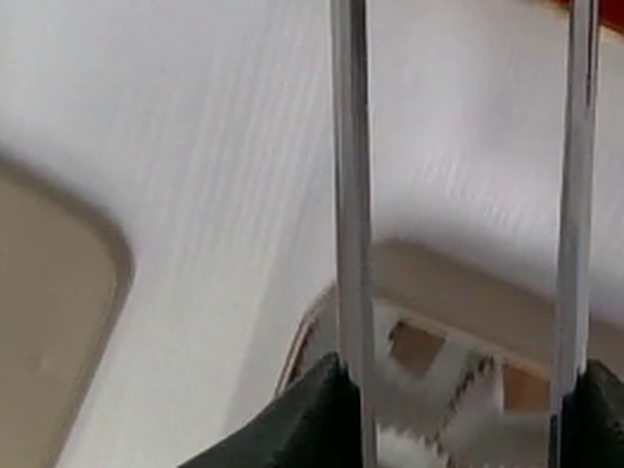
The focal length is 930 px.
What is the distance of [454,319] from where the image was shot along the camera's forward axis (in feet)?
0.918

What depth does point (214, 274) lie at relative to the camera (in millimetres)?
356

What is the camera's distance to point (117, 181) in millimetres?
357

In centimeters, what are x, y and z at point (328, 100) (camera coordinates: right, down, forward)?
(0.7, -4.6, 32.7)

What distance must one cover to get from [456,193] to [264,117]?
2.85 inches

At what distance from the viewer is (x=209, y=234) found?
13.86 inches

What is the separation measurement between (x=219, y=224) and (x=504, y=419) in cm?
12.5

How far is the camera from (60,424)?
0.390 metres

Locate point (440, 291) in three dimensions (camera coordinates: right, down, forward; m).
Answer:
(0.041, 0.018, 0.297)

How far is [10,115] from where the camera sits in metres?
0.361

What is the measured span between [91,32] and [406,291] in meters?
0.148

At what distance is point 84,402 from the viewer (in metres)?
0.385

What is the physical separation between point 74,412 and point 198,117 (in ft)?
0.431

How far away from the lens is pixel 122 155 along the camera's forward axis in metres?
0.353

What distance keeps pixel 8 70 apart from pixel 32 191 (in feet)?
0.143

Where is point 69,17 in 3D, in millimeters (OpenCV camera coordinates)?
(-82, -75, 345)

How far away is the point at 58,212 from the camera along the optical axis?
14.19 inches
